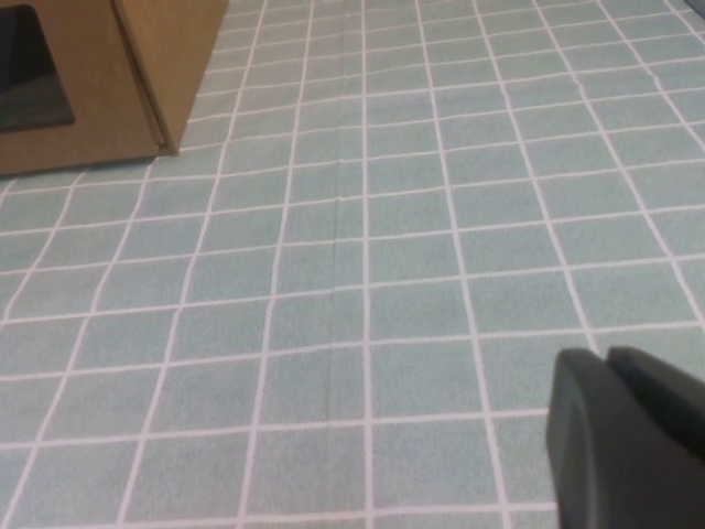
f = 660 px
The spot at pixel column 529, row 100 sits 17.5 inches from the camera.
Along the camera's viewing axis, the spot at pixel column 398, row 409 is 10.7 inches out.
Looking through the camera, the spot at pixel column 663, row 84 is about 17.3 inches away.
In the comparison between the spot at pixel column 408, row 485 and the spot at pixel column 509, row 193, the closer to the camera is the spot at pixel column 408, row 485.
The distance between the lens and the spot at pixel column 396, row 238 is 14.0 inches.
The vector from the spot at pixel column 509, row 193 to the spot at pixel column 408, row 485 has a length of 7.4 inches.
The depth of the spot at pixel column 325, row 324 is 12.4 inches.
